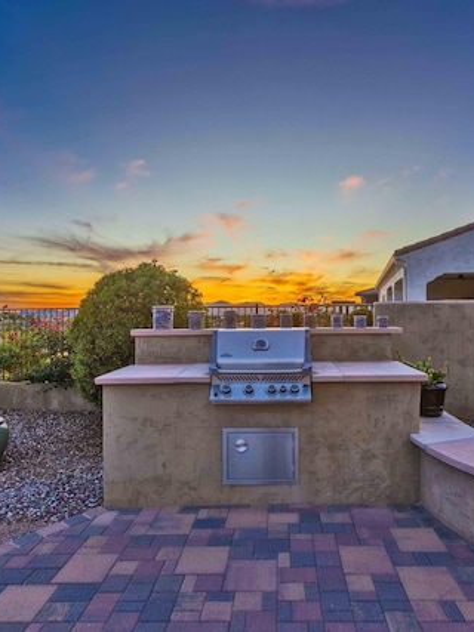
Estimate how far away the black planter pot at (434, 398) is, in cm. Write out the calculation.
Endpoints: (434, 383), (434, 417)
Real size ≈ 32.3 cm
Apparent size = 417 - 383 = 34 px
Focal length ≈ 420 px
Depth = focal length * real size / apparent size = 420 * 32.3 / 34 = 399.0 cm
